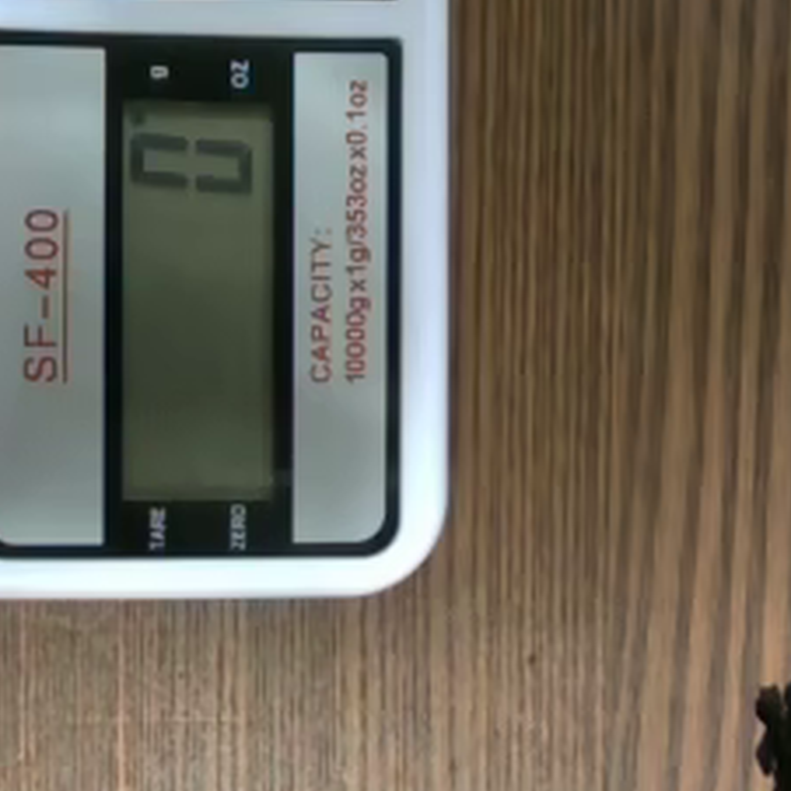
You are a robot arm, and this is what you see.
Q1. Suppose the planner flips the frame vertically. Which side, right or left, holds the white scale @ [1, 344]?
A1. left

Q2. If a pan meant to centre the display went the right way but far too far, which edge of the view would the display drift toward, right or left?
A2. right

